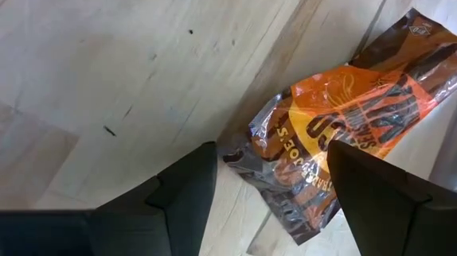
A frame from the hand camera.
Prompt: What planar move lines the claw up with the packet, no forward motion? Use mm.
Response: right: 34 mm, up: 7 mm

